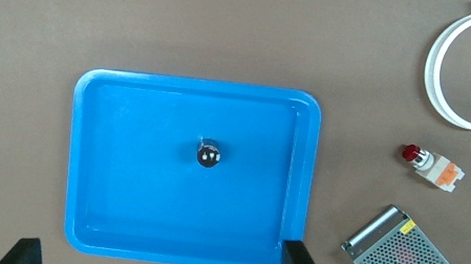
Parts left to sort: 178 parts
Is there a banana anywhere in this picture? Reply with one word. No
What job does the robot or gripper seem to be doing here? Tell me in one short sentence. It seems to be picking up or placing a small dark part.
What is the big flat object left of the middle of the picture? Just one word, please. Tray
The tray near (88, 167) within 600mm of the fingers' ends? yes
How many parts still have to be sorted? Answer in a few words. 178 parts
